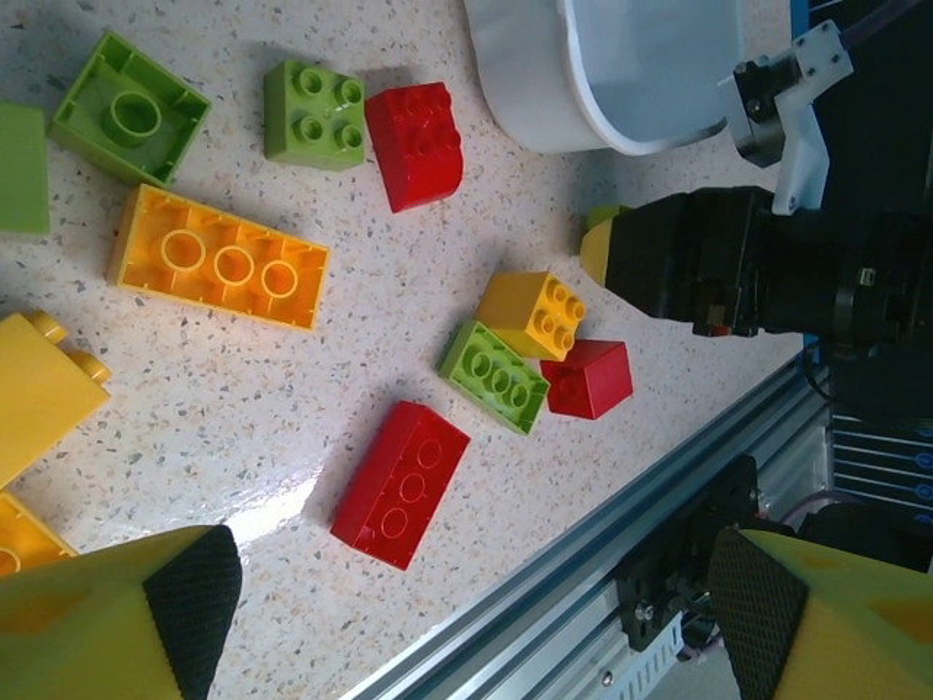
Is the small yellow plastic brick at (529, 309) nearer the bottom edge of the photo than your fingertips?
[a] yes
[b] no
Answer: b
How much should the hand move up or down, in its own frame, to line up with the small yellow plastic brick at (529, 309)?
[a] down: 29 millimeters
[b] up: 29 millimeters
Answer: a
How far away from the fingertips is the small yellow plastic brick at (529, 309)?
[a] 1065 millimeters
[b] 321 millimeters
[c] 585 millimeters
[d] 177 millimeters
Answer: d
